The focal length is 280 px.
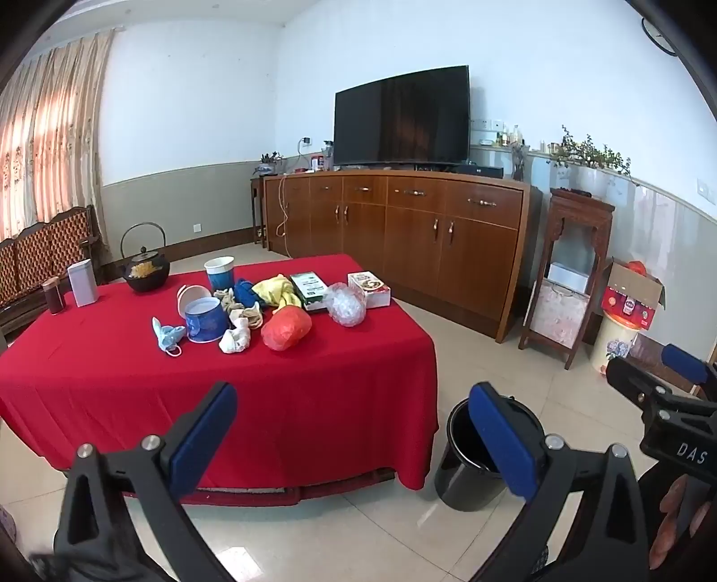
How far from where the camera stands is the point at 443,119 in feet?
4.235

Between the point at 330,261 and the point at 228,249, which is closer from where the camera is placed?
the point at 330,261

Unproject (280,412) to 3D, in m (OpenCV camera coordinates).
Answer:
(-0.110, 0.168, 0.398)

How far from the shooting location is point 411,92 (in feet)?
4.444

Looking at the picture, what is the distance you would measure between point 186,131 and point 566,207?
3.206 meters

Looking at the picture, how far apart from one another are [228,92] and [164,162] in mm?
1076

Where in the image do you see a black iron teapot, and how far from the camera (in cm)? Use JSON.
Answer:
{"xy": [144, 269], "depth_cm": 58.1}

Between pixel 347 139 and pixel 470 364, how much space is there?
1.832 m

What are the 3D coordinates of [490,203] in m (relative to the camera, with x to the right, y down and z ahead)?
(0.627, -0.459, 1.052)

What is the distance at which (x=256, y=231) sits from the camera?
2.926 m

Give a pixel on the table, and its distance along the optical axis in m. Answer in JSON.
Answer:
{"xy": [226, 375], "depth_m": 0.357}

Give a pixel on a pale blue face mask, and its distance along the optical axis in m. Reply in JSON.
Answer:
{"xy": [167, 336], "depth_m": 0.369}

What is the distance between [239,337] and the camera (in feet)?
1.296

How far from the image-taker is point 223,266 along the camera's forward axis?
0.531 meters

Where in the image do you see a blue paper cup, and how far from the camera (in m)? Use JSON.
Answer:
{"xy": [206, 318], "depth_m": 0.407}

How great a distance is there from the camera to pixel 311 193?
6.340 ft

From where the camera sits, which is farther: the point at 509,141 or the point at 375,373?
the point at 509,141

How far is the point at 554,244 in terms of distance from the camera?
1188 mm

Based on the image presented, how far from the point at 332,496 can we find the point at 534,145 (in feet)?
6.001

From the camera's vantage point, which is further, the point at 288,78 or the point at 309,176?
the point at 288,78

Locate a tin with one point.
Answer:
(83, 283)

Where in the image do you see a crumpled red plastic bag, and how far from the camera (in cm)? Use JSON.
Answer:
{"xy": [286, 328], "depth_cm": 37.4}

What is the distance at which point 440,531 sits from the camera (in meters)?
0.467
